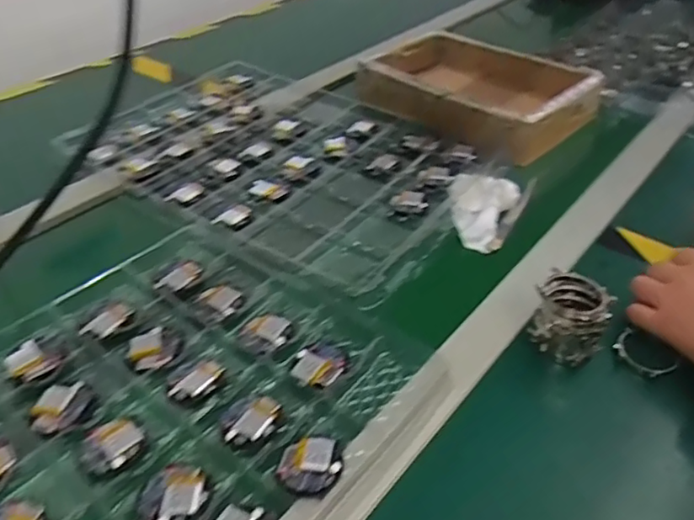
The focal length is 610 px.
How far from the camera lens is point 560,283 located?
1.563ft

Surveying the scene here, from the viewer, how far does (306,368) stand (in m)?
0.46

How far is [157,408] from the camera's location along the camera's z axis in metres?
0.44

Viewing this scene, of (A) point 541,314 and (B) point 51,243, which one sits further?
(B) point 51,243

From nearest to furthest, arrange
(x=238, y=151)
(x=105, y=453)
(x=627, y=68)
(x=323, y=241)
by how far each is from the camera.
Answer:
(x=105, y=453) → (x=323, y=241) → (x=238, y=151) → (x=627, y=68)

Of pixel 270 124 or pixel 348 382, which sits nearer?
pixel 348 382

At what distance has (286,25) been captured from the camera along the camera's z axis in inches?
52.36

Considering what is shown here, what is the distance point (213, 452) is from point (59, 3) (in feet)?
4.61

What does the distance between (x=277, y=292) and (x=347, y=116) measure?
32.8cm

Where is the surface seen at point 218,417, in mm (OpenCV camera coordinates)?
(-89, 110, 432)

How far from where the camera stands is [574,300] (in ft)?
1.53

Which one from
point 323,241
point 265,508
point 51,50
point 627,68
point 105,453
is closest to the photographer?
point 265,508

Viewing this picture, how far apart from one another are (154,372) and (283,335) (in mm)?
99

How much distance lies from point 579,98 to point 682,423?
418 mm

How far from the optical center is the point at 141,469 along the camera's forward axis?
0.40 m

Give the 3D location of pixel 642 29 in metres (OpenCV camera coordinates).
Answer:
(0.505, -0.394, 1.015)

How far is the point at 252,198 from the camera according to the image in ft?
2.13

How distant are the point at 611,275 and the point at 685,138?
28.7 centimetres

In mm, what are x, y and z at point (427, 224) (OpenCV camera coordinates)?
(78, -35, 587)

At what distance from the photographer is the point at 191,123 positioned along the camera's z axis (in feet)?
2.50

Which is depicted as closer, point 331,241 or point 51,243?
point 331,241

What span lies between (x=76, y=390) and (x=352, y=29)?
109.6cm

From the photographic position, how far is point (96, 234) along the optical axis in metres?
1.68
